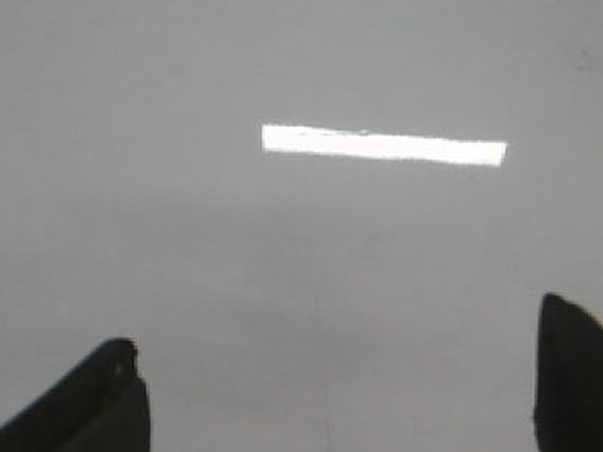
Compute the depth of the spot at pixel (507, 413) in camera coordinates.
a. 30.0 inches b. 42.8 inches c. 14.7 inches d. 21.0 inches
c
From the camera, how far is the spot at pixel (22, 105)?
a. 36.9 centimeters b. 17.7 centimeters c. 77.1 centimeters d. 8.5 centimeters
a
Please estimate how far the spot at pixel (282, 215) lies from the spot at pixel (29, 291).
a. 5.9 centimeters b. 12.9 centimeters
b
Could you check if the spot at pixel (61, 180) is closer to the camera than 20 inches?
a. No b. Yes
b
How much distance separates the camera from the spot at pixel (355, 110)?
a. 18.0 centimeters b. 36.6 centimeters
b
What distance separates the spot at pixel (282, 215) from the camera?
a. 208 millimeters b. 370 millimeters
b
